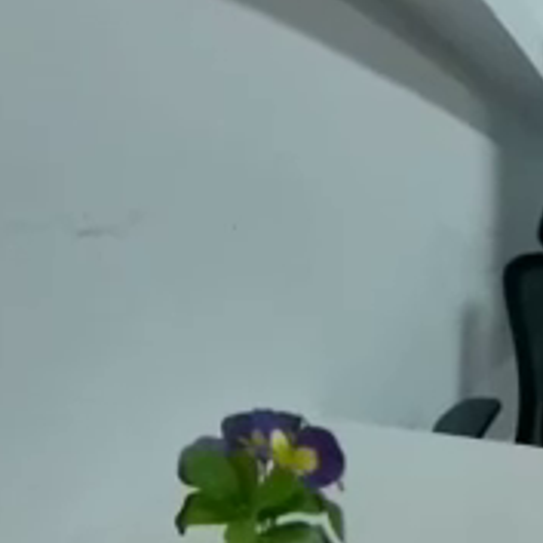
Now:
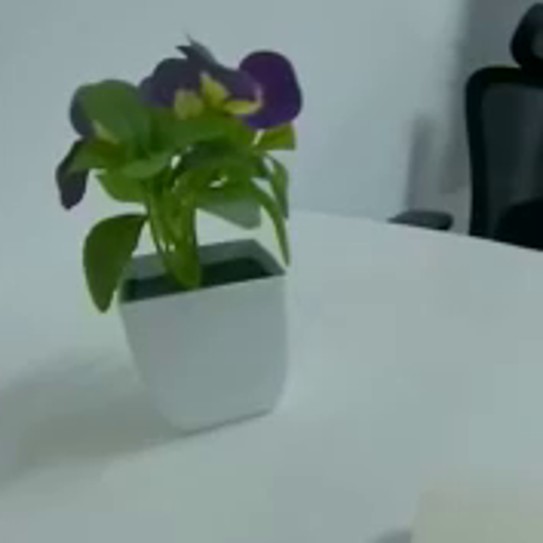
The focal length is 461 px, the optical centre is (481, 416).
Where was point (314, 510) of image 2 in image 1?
out of view
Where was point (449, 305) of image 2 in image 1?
[487, 536]
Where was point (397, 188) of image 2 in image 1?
[452, 376]
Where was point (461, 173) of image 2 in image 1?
[508, 350]
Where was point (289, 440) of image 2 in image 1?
out of view
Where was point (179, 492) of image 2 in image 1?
out of view
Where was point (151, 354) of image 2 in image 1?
out of view
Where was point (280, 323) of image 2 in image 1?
out of view
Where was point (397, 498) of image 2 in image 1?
out of view
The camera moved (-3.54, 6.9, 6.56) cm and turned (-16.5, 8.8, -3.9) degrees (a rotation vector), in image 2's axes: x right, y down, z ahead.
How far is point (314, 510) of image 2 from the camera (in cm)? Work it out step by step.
Same point in image 1: out of view, so can't triangulate
Depth by eye: about 16.7 cm
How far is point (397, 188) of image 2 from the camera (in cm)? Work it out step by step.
Same point in image 1: (452, 376)
Lens distortion: too large to triangulate
Depth by eye: about 87.1 cm
